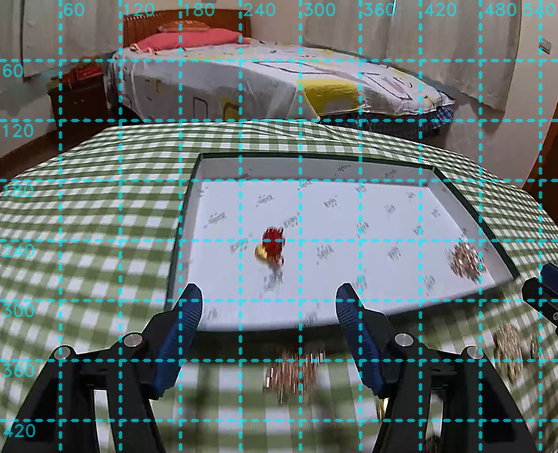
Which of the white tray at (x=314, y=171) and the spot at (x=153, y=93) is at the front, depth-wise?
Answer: The nearer one is the white tray at (x=314, y=171).
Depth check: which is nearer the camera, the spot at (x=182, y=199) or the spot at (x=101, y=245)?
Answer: The closer one is the spot at (x=101, y=245).
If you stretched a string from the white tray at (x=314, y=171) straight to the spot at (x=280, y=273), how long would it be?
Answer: Around 154 millimetres, point to point.
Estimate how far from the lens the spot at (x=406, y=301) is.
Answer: Roughly 198 millimetres.
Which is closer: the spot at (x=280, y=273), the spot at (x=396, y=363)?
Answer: The spot at (x=396, y=363) is nearer the lens.
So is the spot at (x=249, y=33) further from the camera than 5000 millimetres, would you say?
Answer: no
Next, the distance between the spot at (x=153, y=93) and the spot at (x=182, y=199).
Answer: approx 1088 millimetres
